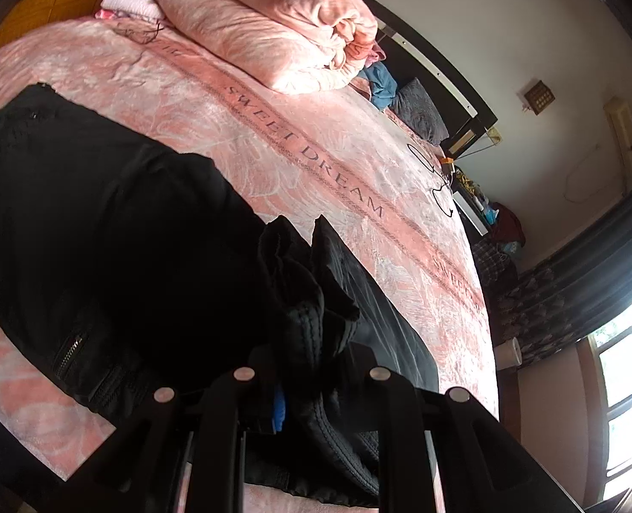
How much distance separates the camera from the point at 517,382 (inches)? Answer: 63.4 inches.
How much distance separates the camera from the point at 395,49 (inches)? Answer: 49.8 inches.
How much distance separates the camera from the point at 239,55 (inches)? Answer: 19.1 inches.
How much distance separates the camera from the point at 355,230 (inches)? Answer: 16.5 inches.
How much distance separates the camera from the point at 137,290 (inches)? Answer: 6.0 inches.
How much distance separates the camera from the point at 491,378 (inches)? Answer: 20.7 inches.
